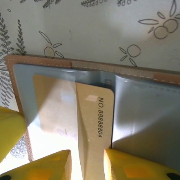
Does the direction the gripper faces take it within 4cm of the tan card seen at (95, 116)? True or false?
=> true
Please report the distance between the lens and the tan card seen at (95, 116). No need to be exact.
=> about 9cm
